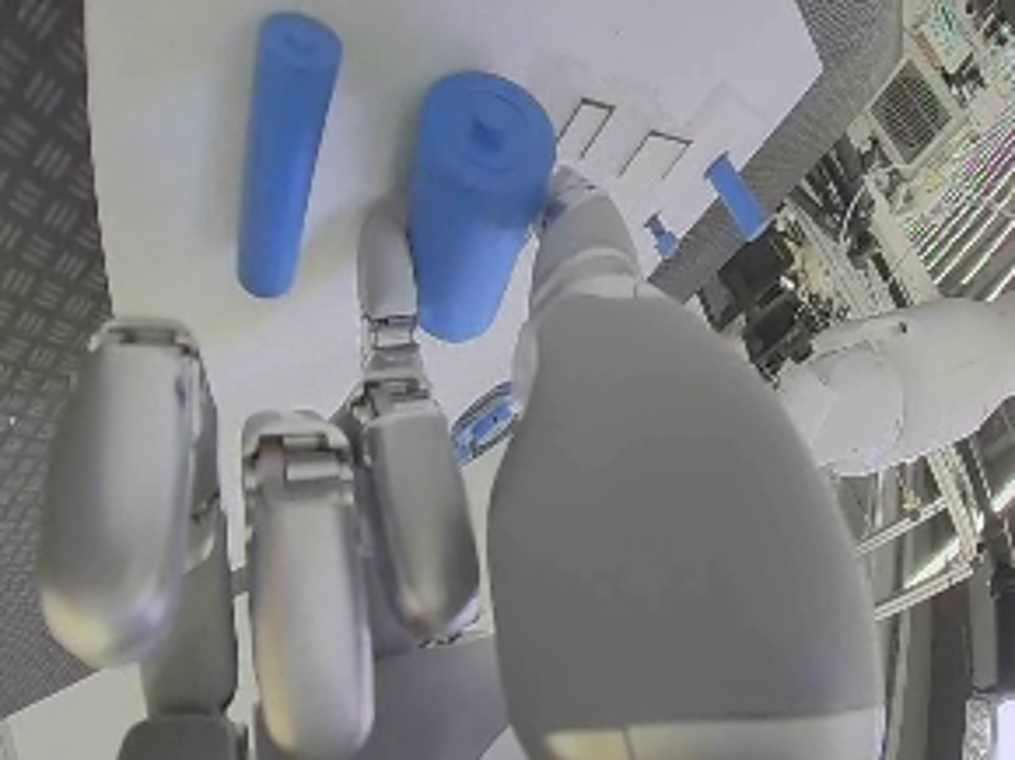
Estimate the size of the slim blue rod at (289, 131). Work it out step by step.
Real size ≈ 4.9 cm
Endpoints: (270, 294), (303, 16)
Size in the image = sqrt((303 - 270)^2 + (294 - 16)^2) = 280 px
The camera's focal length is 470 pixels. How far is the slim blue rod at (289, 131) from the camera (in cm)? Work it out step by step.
Depth = focal length * real size / size in the image = 470 * 4.9 / 280 = 8.2 cm
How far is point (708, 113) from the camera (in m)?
0.201
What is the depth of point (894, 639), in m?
1.617
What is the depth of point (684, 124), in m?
0.194
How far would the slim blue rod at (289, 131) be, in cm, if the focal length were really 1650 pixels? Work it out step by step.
Depth = focal length * real size / size in the image = 1650 * 4.9 / 280 = 28.9 cm
